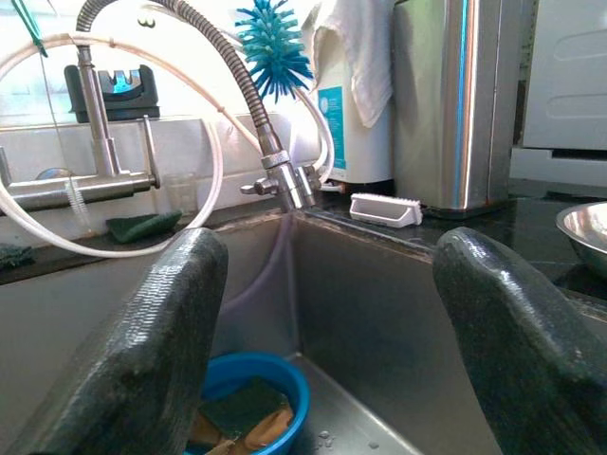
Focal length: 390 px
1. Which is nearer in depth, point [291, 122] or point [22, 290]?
Point [22, 290]
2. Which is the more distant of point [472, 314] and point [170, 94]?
Point [170, 94]
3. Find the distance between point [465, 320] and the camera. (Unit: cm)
8 centimeters
